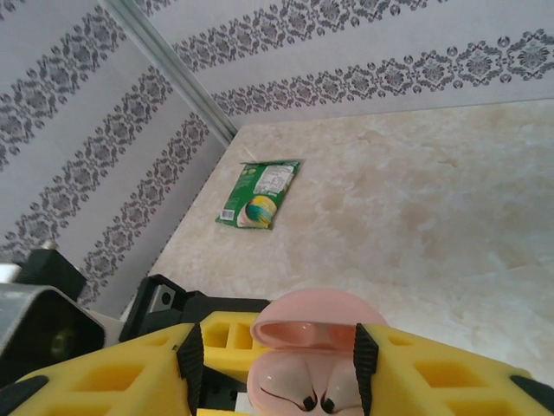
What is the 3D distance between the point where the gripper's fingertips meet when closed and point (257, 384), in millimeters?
29

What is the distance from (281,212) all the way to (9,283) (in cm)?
50.7

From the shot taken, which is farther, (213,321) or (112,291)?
(112,291)

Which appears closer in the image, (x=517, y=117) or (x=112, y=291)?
(x=517, y=117)

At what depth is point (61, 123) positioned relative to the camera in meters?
0.606

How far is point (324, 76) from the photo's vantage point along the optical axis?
0.604 m

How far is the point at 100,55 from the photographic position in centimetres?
64.3

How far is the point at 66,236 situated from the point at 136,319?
1.693 ft

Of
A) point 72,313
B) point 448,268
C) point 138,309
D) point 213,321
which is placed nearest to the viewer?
point 72,313

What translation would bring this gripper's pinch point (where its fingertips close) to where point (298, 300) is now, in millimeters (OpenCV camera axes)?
(6, -7, 17)

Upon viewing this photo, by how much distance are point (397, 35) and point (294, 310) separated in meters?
0.496

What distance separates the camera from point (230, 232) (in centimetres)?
64.3

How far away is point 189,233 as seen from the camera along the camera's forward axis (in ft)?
2.330

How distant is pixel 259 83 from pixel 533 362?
0.618 m

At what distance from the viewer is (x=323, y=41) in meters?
0.544

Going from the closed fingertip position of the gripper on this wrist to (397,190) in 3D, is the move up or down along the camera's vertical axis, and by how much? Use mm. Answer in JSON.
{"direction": "up", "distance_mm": 67}

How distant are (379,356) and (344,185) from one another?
0.503 m

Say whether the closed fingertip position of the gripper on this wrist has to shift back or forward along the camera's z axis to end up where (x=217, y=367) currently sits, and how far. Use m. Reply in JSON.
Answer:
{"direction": "forward", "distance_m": 0.039}

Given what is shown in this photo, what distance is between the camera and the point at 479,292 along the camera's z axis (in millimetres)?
369

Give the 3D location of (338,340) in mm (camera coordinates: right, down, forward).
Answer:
(20, 41, 110)

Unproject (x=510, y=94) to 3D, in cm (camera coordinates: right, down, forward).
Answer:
(33.1, -16.7, 47.9)

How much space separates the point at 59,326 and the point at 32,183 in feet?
1.977

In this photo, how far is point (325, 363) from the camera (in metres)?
0.110

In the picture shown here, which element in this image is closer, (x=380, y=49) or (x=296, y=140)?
(x=380, y=49)

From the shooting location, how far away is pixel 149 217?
75.3 centimetres

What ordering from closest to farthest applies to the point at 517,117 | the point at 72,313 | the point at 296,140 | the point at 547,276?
the point at 72,313 < the point at 547,276 < the point at 517,117 < the point at 296,140

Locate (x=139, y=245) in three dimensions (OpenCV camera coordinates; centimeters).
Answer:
(-30.1, 7.4, 74.3)
